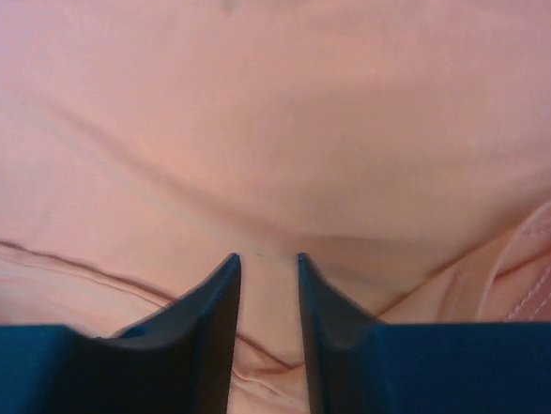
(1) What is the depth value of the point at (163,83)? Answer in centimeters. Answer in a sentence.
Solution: The point at (163,83) sits 19.9 centimeters from the camera.
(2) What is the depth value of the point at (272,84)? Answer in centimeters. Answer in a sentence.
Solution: The point at (272,84) has a depth from the camera of 17.4 centimeters.
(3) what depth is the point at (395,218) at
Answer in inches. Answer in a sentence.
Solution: In camera coordinates, the point at (395,218) has a depth of 6.3 inches.
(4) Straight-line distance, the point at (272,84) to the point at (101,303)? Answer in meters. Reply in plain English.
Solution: Straight-line distance, the point at (272,84) to the point at (101,303): 0.182 meters.
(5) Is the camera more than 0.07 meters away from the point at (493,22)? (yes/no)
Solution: Yes
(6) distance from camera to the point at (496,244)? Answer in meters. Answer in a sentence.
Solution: The point at (496,244) lies at roughly 0.145 meters from the camera.
